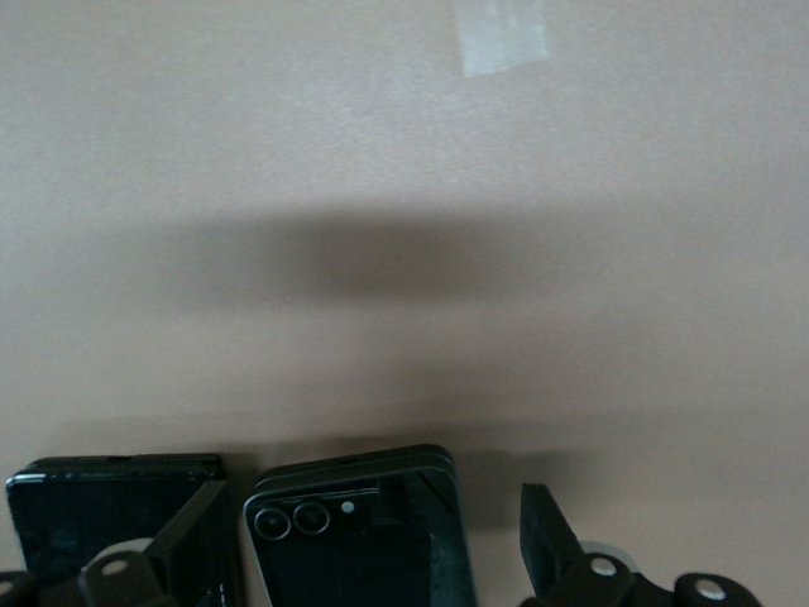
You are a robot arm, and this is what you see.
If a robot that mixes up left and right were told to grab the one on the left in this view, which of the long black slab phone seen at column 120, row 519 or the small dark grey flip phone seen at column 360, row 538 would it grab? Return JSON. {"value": "the small dark grey flip phone"}
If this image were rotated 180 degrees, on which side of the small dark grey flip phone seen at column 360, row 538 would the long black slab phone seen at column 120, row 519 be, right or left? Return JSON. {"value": "right"}
